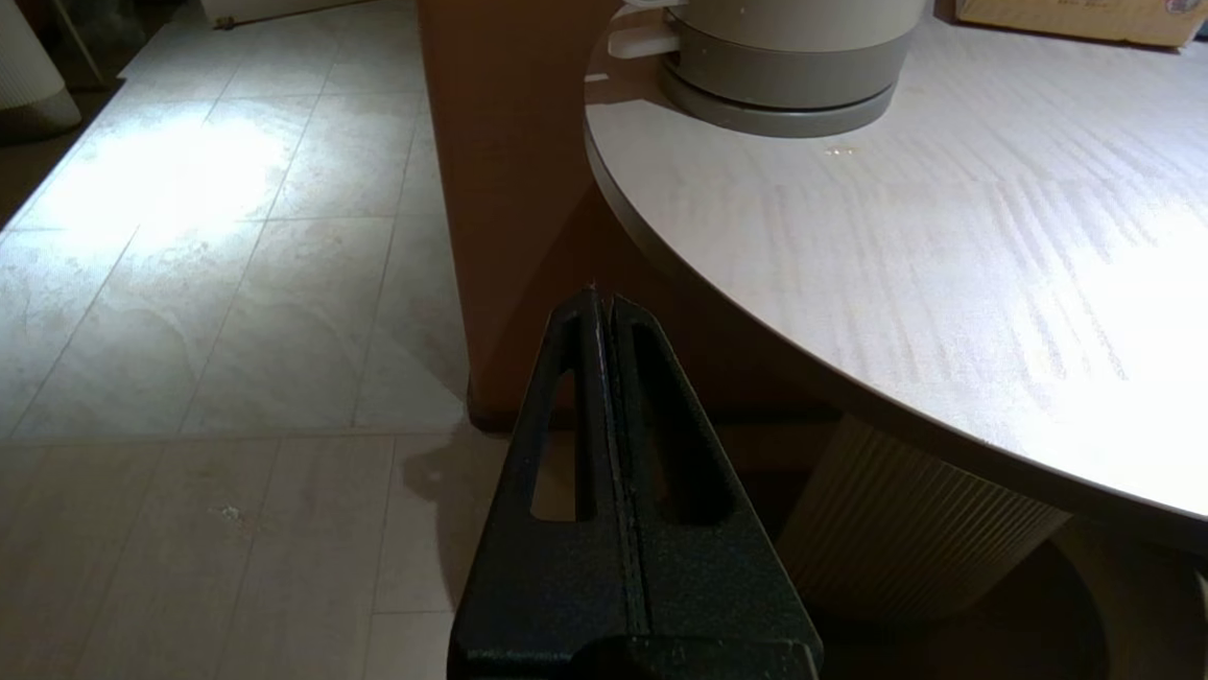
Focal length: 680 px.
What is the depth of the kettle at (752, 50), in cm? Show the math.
Physical size ≈ 15.6 cm
Endpoints: (610, 50), (906, 50)
Size in pixels = 906 - 610 = 296 px
Depth = focal length × physical size / size in pixels = 680 × 15.6 / 296 = 35.8 cm
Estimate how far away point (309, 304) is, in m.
1.270
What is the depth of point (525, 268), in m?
0.864
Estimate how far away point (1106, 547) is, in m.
0.946
